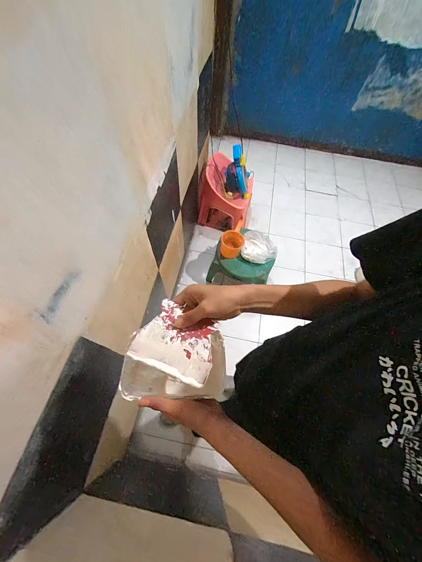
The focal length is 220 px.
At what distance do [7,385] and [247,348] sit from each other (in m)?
1.188

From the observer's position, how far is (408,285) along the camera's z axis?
1.069 feet

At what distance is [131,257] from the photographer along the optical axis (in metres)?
0.687

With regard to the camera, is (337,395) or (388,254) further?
(337,395)

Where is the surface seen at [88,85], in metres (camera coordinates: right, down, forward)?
(-0.215, -0.344, 0.386)

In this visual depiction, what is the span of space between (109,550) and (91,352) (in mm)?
419

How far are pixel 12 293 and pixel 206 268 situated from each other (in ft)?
4.317

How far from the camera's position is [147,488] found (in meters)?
0.705

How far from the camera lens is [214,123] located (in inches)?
73.61

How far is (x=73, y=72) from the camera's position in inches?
14.06

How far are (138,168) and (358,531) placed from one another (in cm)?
79.6

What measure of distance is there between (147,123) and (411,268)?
27.16 inches

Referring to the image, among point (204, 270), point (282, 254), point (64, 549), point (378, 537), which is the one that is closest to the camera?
point (378, 537)

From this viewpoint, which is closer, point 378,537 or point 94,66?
point 378,537

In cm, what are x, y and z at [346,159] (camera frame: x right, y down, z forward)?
(132.0, -118.3, 214.6)

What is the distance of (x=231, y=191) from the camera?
1490 millimetres

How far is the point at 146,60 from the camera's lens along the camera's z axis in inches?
21.68

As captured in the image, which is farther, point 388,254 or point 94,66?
point 94,66

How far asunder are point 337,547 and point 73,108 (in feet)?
2.379

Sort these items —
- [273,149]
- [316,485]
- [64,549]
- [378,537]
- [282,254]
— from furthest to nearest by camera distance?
[273,149]
[282,254]
[64,549]
[316,485]
[378,537]

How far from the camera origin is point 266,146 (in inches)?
85.25

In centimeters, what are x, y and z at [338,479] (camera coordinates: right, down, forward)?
(17.1, 26.6, 29.7)

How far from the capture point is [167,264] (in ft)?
4.672
